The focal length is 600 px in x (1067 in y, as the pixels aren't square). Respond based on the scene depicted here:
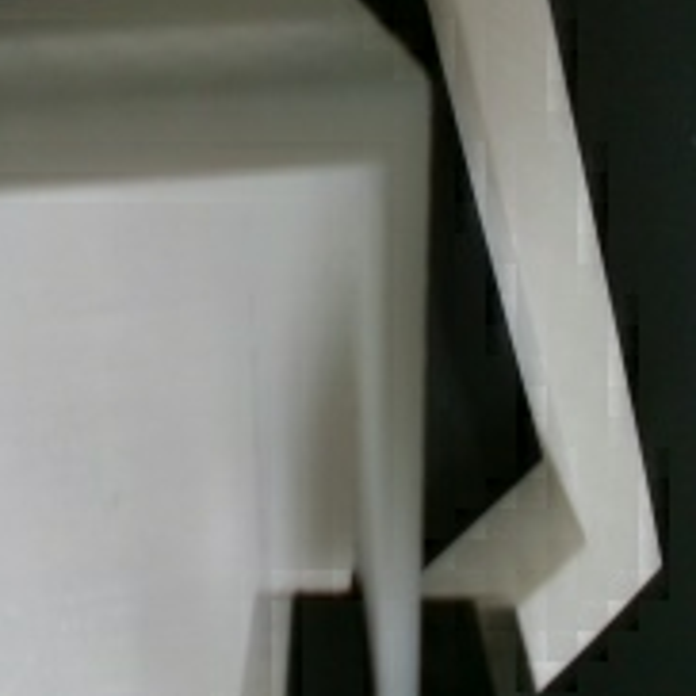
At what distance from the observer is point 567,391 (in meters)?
0.171

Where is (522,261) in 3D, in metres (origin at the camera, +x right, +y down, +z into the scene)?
(0.046, -0.013, 0.160)

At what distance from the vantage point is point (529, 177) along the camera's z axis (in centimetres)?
15.5

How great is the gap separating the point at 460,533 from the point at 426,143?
80 mm

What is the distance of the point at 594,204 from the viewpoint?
19.0 centimetres

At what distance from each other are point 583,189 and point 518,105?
0.075 ft

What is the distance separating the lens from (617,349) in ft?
0.557

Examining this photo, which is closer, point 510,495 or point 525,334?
point 525,334

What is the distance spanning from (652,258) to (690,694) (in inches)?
4.20

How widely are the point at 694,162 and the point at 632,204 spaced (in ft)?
0.068

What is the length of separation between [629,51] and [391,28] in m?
0.074

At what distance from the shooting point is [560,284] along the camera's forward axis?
0.163 meters

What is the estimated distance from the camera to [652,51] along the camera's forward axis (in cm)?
18.2

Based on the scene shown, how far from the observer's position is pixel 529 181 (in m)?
0.155

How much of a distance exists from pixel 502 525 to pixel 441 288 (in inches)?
1.98

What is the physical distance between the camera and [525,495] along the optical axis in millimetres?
203

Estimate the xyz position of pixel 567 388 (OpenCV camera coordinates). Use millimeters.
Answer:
(61, 6, 170)

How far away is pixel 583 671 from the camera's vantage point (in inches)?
9.01

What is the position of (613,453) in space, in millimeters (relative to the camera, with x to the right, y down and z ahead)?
(77, 17, 177)
